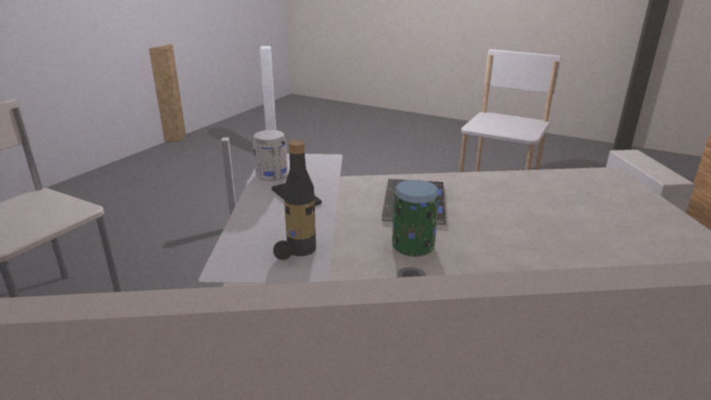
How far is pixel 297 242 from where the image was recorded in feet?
3.320

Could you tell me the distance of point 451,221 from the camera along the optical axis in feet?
3.806

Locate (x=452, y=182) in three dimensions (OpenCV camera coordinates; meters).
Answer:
(0.259, -0.048, 1.358)

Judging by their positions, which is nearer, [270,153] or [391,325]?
[391,325]

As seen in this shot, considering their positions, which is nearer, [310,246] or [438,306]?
[438,306]

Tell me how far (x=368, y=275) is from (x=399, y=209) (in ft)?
0.463

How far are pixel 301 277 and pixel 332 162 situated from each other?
578 millimetres

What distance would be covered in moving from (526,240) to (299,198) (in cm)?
49.4

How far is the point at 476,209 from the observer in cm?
121.8

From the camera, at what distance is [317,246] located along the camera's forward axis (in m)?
1.060

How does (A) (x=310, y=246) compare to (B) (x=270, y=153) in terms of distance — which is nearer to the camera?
(A) (x=310, y=246)

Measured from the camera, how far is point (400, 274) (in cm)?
93.9

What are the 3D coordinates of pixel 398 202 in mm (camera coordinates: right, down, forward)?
(84, 5, 989)

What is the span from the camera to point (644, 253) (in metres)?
1.043

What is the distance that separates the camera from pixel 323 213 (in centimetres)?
119.1

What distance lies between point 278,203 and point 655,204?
36.21 inches

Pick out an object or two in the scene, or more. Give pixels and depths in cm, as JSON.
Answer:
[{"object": "jar", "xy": [270, 155], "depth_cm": 131.8}, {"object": "bottle", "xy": [299, 203], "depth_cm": 97.3}, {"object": "ball", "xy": [282, 250], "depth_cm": 99.0}]

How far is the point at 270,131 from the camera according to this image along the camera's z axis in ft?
4.469
